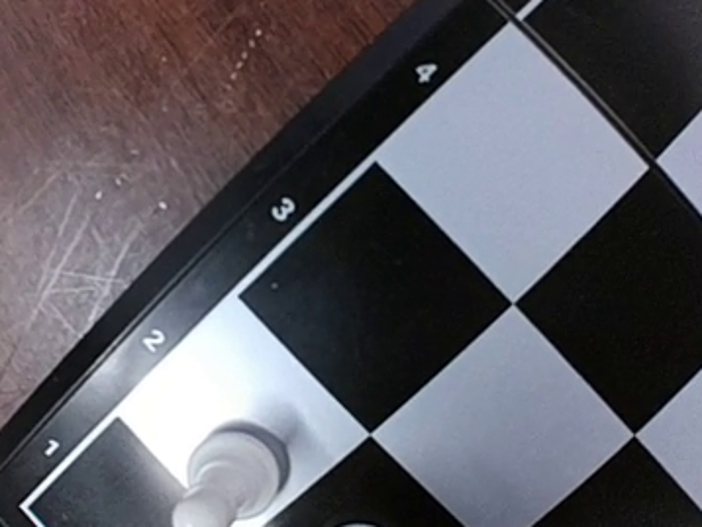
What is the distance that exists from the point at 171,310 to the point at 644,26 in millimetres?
92

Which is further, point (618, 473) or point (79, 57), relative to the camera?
point (79, 57)

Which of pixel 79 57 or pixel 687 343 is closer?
pixel 687 343

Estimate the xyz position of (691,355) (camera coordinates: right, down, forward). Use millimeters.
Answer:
(57, 16, 101)

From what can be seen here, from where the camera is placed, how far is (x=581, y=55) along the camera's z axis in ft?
0.33

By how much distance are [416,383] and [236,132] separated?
0.186 feet

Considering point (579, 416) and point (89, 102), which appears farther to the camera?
point (89, 102)

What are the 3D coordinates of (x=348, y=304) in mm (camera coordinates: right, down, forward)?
(0, 7, 106)

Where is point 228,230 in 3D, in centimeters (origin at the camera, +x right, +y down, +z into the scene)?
(-2.0, -0.5, 10.7)

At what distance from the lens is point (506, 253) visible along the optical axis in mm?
103

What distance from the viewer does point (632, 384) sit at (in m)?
0.10

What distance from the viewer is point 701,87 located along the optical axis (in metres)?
0.10

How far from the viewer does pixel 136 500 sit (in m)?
0.11

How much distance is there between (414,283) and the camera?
4.11 inches

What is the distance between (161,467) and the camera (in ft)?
0.36

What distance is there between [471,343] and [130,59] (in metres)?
0.08

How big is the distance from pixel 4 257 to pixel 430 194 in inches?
3.56

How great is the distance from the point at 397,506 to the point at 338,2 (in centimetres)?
9.1

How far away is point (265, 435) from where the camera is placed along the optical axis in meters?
0.11

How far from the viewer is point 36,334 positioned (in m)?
0.13

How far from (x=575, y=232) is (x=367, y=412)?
44 millimetres
